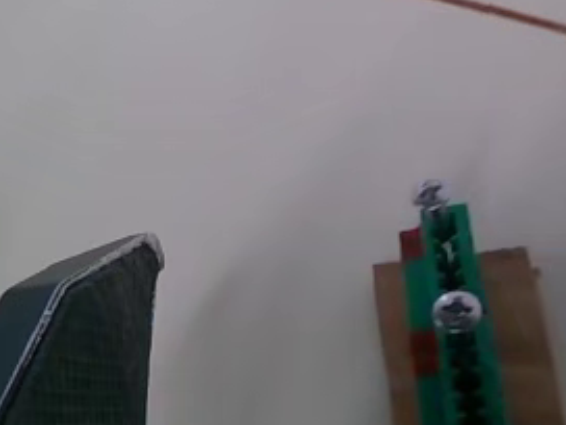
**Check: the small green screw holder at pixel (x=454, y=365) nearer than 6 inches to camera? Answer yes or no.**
Yes.

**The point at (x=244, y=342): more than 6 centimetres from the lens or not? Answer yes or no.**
Yes.

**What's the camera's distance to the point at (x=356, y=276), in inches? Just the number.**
5.6

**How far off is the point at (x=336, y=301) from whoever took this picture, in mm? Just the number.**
142

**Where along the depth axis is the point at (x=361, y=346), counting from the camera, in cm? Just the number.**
13.6

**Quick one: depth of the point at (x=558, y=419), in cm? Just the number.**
11.2

